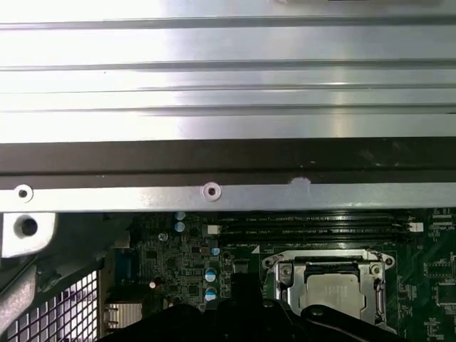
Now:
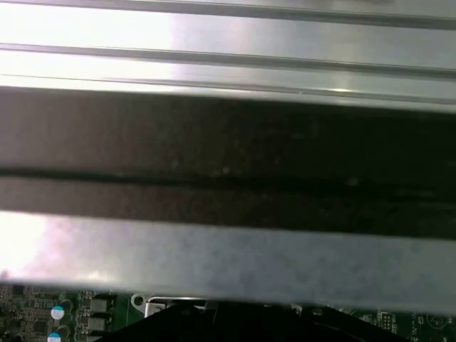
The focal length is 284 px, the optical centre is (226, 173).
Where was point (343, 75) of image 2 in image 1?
[403, 70]
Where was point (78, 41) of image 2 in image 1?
[180, 57]
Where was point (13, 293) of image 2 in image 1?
[167, 265]
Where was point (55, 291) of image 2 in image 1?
[200, 262]
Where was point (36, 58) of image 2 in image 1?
[147, 74]
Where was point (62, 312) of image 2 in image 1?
[213, 276]
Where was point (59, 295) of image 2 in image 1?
[204, 264]
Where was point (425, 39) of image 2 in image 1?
out of view
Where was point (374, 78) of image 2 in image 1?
[429, 70]
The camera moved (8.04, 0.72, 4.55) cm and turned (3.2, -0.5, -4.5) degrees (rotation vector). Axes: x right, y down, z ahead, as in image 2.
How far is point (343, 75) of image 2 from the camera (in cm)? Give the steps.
Match in image 1: (403, 70)
Lens distortion: small
Without the rotation = (403, 70) rotated by (-3.2, 0.5, 4.5) degrees = (410, 101)
Disparity in x = 410 − 343 = 67 px
Pixels from centre = 410 − 226 = 184 px
Depth = (focal length × move right − pixels from centre × move ahead) ÷ disparity = (284 × 8.04 − 184 × 4.55) ÷ 67 = (2283.36 − 837.2) ÷ 67 = 1446.16 ÷ 67 = 21.6 cm
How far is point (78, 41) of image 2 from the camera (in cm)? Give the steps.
Match in image 1: (180, 57)
Lens distortion: small
Without the rotation = (180, 57) rotated by (-3.2, 0.5, 4.5) degrees = (192, 72)
Disparity in x = 192 − 78 = 114 px
Pixels from centre = 192 − 226 = -34 px
Depth = (focal length × move right − pixels from centre × move ahead) ÷ disparity = (284 × 8.04 − (-34) × 4.55) ÷ 114 = (2283.36 − (-154.7)) ÷ 114 = 2438.06 ÷ 114 = 21.4 cm
